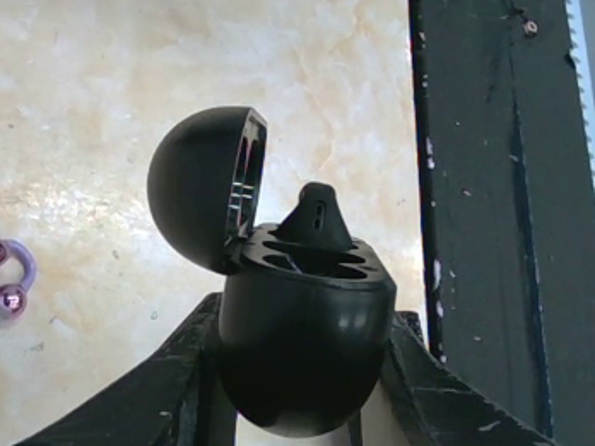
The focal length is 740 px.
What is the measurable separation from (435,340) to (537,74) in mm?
184

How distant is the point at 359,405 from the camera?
0.12 m

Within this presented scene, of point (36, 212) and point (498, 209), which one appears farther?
point (498, 209)

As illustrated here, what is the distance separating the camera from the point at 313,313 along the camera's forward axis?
0.11 meters

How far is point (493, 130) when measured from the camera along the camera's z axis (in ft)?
1.35

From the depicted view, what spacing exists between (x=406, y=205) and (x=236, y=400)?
266 millimetres

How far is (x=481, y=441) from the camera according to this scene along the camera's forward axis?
3.08 inches

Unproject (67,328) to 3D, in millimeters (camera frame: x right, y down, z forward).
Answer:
(-87, 40, 278)

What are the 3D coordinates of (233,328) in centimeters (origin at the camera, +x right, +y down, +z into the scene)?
(-1.0, 1.6, 11.2)

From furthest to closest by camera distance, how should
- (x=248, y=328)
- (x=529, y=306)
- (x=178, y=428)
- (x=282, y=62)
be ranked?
(x=529, y=306), (x=282, y=62), (x=248, y=328), (x=178, y=428)

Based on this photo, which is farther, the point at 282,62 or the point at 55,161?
the point at 282,62

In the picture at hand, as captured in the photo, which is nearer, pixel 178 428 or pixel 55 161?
pixel 178 428

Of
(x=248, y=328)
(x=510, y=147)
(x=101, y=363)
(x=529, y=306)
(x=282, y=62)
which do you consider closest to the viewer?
(x=248, y=328)

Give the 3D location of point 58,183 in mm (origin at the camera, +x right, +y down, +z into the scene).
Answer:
(-95, -16, 292)

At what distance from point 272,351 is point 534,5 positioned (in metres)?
0.41

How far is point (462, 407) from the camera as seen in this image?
9.0cm

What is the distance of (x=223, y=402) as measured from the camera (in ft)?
0.35

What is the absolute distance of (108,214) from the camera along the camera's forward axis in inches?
11.73

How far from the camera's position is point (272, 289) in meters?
0.11

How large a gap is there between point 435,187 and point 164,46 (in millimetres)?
152

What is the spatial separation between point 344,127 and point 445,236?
0.07 meters

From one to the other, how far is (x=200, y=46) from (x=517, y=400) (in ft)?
0.75

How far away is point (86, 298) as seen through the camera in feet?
0.94
